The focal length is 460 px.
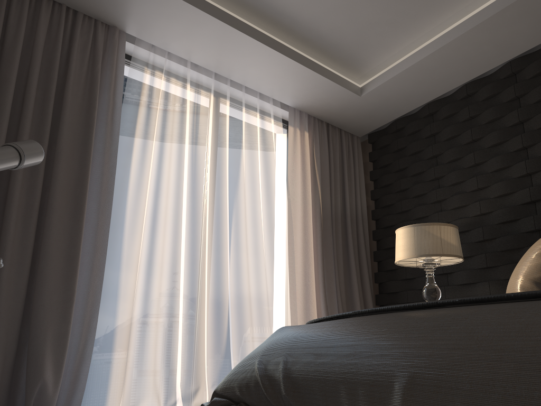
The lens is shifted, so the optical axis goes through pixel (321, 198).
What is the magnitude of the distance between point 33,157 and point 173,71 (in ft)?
4.86

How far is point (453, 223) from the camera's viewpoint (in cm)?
367

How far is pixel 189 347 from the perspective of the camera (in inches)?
119

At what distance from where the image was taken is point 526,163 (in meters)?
3.24

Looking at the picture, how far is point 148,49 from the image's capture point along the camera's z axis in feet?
10.6

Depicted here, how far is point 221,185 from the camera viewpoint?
343 cm

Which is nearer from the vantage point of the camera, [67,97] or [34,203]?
[34,203]

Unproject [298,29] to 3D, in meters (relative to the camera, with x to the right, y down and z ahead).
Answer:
(-0.17, -1.23, 3.40)

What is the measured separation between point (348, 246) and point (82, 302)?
7.57ft

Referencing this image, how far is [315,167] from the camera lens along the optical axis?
4.17 m

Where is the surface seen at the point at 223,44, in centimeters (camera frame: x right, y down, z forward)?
(-68, -108, 326)

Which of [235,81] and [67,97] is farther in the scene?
[235,81]

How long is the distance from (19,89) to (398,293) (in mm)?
3122

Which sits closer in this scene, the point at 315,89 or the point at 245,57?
the point at 245,57

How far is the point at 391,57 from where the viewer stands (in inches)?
148

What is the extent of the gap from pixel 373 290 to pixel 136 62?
9.18ft

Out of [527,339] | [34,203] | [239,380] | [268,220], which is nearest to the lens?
[527,339]

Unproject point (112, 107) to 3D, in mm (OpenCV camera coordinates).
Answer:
(-1317, -573, 2933)

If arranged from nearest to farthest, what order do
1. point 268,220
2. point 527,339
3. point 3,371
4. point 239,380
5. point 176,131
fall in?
1. point 527,339
2. point 239,380
3. point 3,371
4. point 176,131
5. point 268,220

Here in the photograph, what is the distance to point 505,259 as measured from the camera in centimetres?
328

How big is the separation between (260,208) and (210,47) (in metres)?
1.24

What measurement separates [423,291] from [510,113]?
1.46 meters

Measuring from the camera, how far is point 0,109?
243cm
